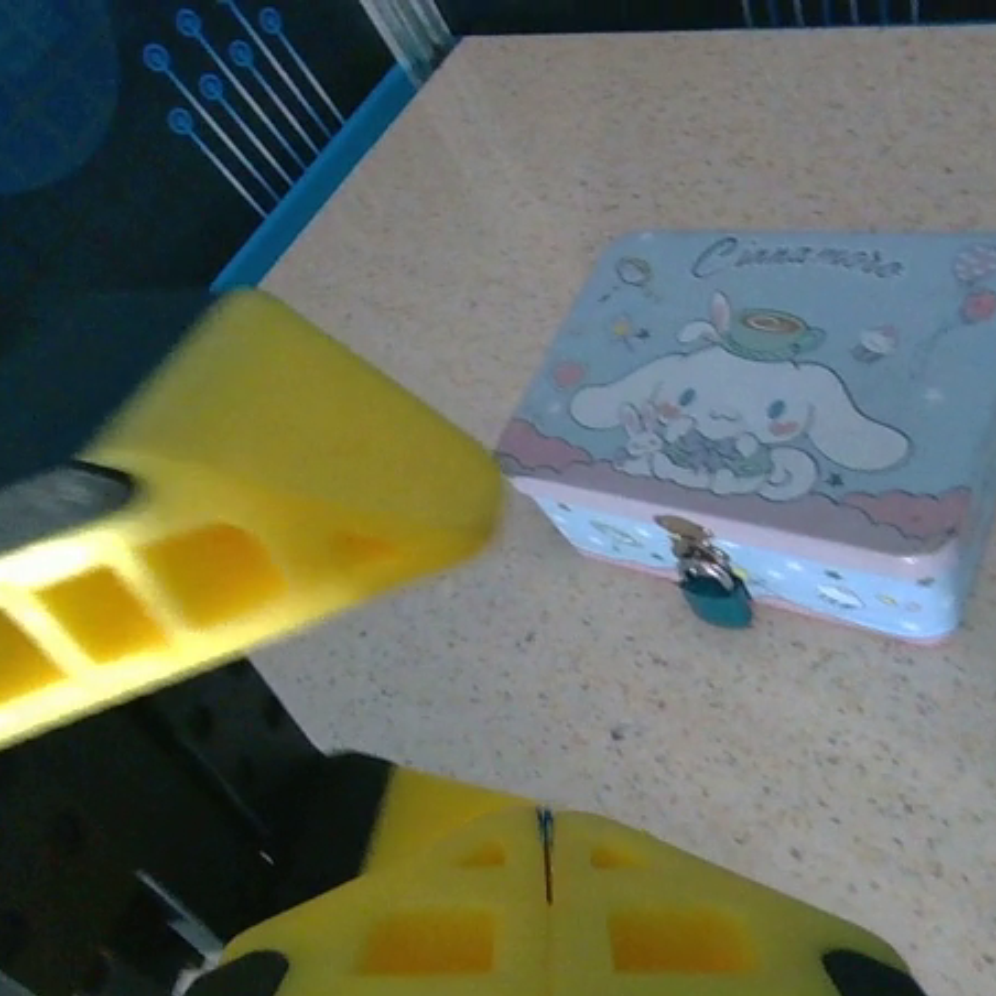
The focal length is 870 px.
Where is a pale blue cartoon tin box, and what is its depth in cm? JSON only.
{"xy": [767, 417], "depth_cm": 29.9}
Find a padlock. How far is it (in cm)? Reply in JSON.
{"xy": [719, 596], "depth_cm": 32.8}
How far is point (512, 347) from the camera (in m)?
0.492
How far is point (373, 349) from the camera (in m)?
0.548
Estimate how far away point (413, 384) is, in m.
0.514
